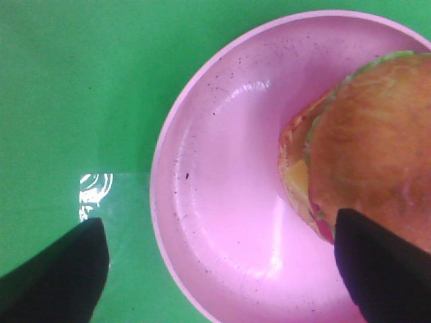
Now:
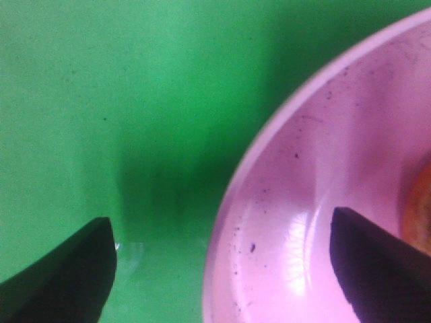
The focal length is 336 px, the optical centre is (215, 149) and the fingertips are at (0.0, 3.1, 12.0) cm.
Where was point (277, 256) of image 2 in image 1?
[204, 183]
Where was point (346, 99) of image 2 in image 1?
[242, 78]
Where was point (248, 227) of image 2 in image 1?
[183, 161]
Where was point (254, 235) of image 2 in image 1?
[188, 167]
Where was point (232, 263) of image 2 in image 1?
[173, 185]
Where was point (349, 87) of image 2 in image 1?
[243, 71]
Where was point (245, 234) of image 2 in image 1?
[181, 165]
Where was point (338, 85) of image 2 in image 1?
[236, 69]
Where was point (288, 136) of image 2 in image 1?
[207, 101]
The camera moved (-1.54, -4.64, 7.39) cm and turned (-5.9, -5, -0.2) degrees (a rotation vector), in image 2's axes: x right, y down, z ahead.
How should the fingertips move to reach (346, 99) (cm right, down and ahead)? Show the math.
Same point in image 1: (242, 78)
Lens distortion: small
With the camera's turn undone = (242, 78) rotated by (5.9, 5, 0.2) degrees = (273, 40)
Shift in x = 273 - 346 = -73 px
Pixels from centre = 273 - 215 = 58 px
Depth = (focal length * move right - pixels from centre * move ahead) / shift = (336 * (-1.54) - 58 * 7.39) / (-73) = (-517.44 - 428.62) / (-73) = -946.06 / (-73) = 13.0 cm
Right of the camera = (x - centre x) * depth / focal length = (346 - 215) * 13.0 / 336 = 5.1 cm
Down from the camera = (y - centre y) * depth / focal length = (99 - 149) * 13.0 / 336 = -1.9 cm
Offset = (right, down, depth) - fingertips = (5.1, -1.9, 13.0) - (0.0, 3.1, 12.0) = (5.1, -5.0, 1.0) cm
Between the fingers? no
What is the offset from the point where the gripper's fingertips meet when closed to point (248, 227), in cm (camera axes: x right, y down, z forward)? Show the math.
Same point in image 1: (183, 161)
Lens distortion: small
With the camera's turn undone = (183, 161) rotated by (5.9, 5, 0.2) degrees = (212, 126)
Shift in y = 126 - 227 = -101 px
Pixels from centre = 126 - 149 = -23 px
Depth = (focal length * move down - pixels from centre * move ahead) / shift = (336 * (-4.64) - (-23) * 7.39) / (-101) = (-1559.04 - (-169.97)) / (-101) = -1389.07 / (-101) = 13.8 cm
Right of the camera = (x - centre x) * depth / focal length = (248 - 215) * 13.8 / 336 = 1.4 cm
Down from the camera = (y - centre y) * depth / focal length = (227 - 149) * 13.8 / 336 = 3.2 cm
Offset = (right, down, depth) - fingertips = (1.4, 3.2, 13.8) - (0.0, 3.1, 12.0) = (1.4, 0.1, 1.8) cm
Between the fingers? no
